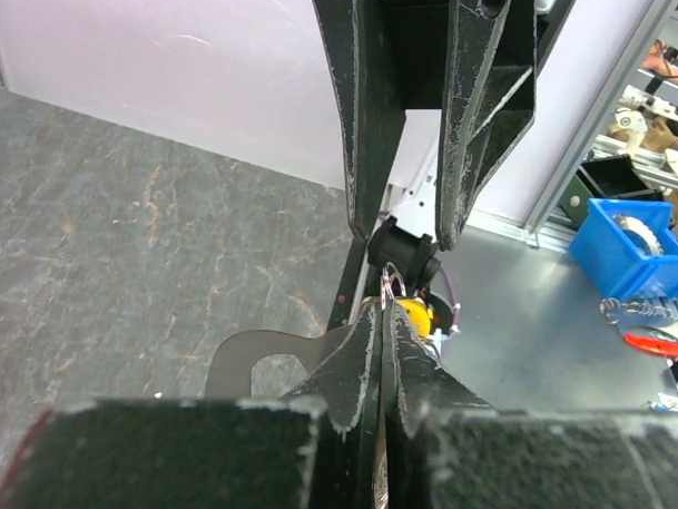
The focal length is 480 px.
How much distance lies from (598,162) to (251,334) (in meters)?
0.811

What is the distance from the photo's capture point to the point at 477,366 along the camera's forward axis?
0.631 m

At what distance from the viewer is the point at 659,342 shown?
0.724 metres

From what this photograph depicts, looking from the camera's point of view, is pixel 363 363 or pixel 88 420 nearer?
pixel 88 420

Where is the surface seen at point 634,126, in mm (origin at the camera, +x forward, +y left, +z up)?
(1189, -780, 340)

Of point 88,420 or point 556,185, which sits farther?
point 556,185

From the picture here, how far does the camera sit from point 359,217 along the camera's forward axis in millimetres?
178

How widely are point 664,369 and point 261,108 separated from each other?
79.0cm

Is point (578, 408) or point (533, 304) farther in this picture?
point (533, 304)

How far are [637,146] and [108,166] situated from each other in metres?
1.240

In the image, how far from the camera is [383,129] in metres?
0.193

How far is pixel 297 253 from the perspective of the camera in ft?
2.388

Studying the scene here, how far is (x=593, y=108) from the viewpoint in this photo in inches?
28.81

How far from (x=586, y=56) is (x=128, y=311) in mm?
732

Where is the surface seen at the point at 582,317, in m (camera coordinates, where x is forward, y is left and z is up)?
(0.747, -0.398, -0.104)

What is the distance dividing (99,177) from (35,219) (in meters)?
0.119

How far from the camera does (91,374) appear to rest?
531mm

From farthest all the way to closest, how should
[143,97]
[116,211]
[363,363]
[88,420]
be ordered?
[143,97], [116,211], [363,363], [88,420]

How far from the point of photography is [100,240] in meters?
0.673

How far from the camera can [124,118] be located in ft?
3.048

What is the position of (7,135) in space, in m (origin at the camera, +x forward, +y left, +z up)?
(0.794, 0.509, 0.185)

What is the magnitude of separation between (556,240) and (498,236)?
0.131m

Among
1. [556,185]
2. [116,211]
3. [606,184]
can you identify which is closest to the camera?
[116,211]
